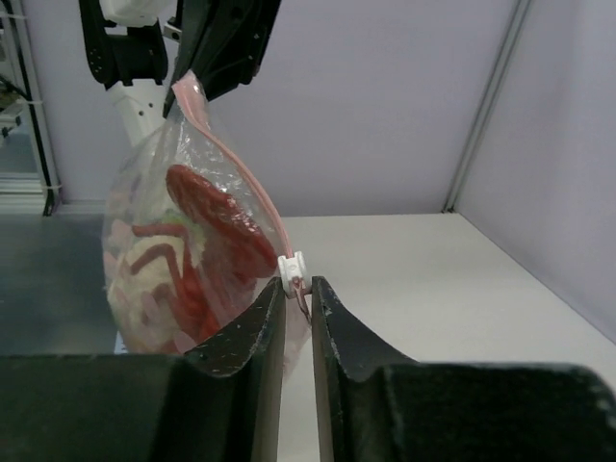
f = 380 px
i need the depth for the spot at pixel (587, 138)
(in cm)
73.7 cm, roughly.
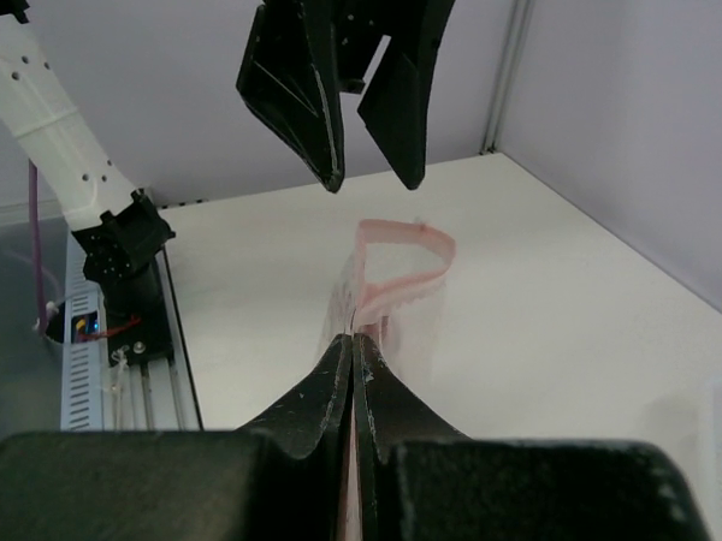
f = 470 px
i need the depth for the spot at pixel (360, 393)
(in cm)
9.8 cm, roughly.
